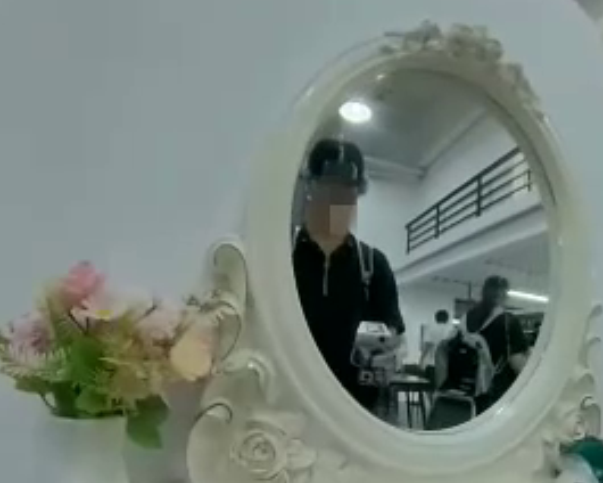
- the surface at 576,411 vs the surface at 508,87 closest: the surface at 576,411
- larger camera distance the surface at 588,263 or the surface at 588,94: the surface at 588,94
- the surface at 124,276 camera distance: 0.399 m
